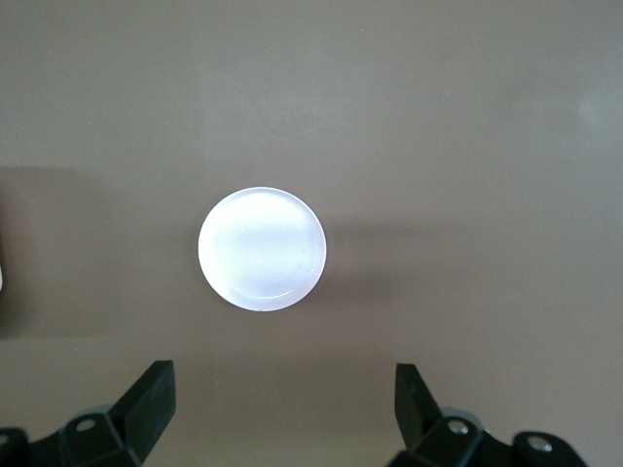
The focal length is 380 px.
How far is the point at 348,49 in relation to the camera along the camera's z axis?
0.517 metres

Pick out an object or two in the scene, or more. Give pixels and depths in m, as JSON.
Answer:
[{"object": "round pink plate", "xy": [264, 248], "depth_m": 0.563}]

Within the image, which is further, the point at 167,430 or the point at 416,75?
the point at 167,430

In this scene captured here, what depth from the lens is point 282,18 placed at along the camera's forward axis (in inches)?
19.97

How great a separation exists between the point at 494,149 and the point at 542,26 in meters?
0.176

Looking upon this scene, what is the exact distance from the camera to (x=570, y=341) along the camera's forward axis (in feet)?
1.996

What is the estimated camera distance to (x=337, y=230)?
0.563 metres

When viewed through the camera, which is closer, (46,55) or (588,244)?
(46,55)

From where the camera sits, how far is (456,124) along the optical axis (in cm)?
54.1

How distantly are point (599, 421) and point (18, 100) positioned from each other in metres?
1.027

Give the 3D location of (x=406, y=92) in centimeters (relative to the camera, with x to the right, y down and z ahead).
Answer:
(13.1, -20.1, 53.0)

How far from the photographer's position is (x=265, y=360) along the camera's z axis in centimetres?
59.6

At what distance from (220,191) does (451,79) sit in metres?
0.365

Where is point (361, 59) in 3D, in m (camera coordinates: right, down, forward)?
(0.066, -0.244, 0.520)

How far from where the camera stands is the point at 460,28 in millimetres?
517

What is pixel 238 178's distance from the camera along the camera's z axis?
21.40 inches

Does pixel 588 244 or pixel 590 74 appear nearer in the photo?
pixel 590 74

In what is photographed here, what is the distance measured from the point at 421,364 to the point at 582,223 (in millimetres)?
333
